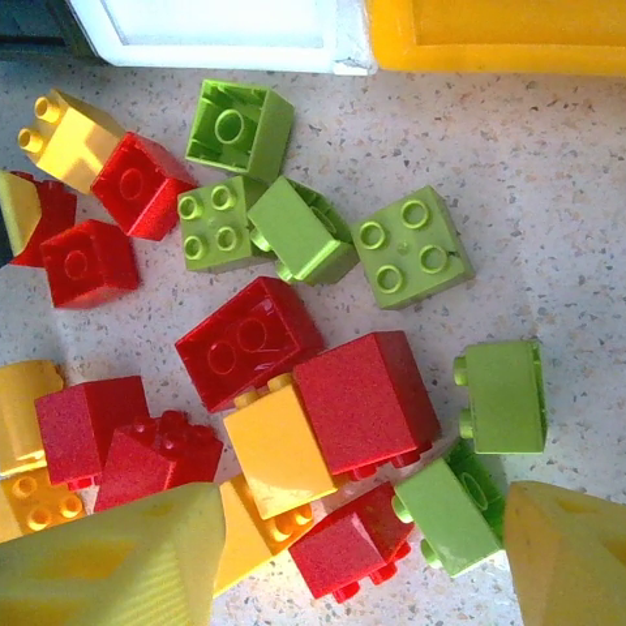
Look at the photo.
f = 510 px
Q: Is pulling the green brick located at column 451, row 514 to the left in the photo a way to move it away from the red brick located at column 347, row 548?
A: no
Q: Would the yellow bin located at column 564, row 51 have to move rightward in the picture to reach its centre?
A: no
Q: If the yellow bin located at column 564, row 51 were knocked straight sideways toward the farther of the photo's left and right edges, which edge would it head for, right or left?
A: left
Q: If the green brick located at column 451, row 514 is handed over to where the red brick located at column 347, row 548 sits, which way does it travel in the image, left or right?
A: left
